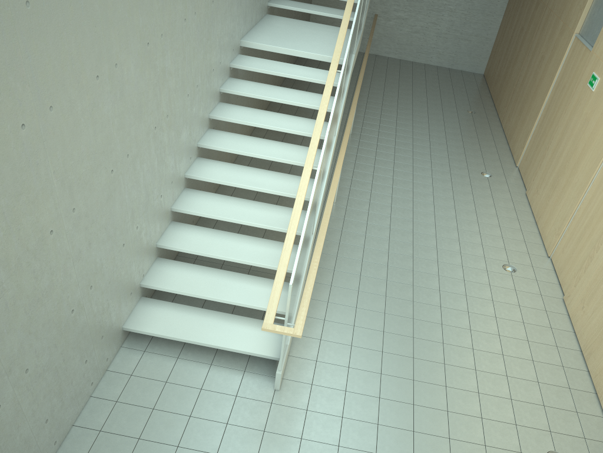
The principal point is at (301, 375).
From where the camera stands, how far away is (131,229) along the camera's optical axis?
4.45 m

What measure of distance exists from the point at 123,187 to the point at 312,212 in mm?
1639

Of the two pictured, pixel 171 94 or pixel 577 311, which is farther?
pixel 577 311

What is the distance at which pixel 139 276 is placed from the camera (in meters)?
4.87

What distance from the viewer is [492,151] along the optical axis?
369 inches

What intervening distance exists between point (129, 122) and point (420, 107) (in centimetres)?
851

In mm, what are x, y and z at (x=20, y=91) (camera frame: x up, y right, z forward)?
(1533, -1510, 2693)

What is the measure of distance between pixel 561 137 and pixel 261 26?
468 centimetres

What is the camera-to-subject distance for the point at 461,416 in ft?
15.3

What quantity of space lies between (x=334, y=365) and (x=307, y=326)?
23.9 inches

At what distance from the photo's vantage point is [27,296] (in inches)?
123

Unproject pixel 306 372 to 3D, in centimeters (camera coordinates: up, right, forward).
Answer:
(4, 5, 480)

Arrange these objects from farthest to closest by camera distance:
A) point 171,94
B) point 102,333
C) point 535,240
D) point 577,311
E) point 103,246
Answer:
point 535,240 > point 577,311 > point 171,94 > point 102,333 > point 103,246

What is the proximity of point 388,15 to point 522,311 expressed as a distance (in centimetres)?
1056

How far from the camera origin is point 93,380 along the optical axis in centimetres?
429

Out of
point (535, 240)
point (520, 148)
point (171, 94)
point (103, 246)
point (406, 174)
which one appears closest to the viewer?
point (103, 246)

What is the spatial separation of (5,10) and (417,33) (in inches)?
515

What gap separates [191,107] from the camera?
17.6 ft

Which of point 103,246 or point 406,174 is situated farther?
point 406,174

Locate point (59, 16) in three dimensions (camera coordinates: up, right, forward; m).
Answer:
(2.07, -1.40, 2.89)

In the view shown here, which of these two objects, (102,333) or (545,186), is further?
(545,186)

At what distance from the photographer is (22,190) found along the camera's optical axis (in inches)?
113

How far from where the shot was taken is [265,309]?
4889 mm
